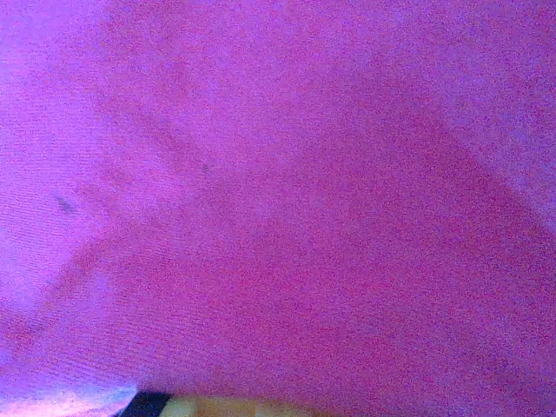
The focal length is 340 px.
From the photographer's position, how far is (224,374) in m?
0.067

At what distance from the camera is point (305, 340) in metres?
0.069

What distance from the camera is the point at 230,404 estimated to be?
0.060 meters

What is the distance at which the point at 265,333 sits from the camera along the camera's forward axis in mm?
70

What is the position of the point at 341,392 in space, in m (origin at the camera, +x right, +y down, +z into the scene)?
(0.011, 0.033, 0.061)

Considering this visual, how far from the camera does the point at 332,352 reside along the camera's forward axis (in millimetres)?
71

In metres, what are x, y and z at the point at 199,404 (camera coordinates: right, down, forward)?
(-0.014, 0.035, 0.060)

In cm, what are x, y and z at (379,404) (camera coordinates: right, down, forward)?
(1.8, 3.5, 6.0)

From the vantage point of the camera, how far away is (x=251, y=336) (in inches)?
2.76

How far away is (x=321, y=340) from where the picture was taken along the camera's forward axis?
0.069 m

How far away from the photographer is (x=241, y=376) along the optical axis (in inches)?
2.64

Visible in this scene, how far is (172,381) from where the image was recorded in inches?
2.44
